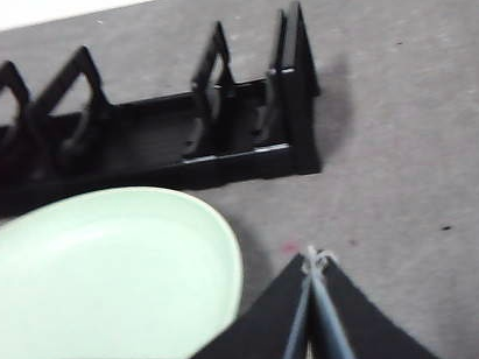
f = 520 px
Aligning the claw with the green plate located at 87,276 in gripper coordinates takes 13.7 cm to the left and 10.6 cm down.
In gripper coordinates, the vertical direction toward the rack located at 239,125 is down.
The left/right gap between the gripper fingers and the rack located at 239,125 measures 6.0 cm to the left.
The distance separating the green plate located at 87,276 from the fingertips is 23.3 cm.
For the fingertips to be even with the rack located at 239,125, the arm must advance 27.6 cm.
